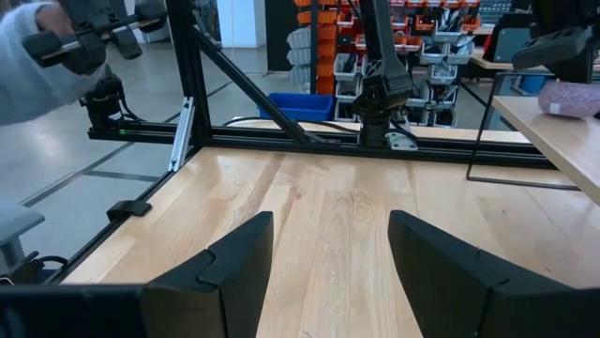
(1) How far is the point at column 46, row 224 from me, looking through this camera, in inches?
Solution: The depth is 69.9in.
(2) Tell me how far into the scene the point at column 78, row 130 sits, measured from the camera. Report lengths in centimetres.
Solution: Its depth is about 306.1cm.
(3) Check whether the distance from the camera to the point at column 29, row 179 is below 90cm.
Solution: no
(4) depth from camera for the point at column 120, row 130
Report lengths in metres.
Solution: 0.705m.
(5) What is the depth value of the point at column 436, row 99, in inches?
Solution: Maybe 81.6in.
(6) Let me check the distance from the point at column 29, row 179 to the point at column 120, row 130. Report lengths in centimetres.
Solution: That's roughly 221.9cm.
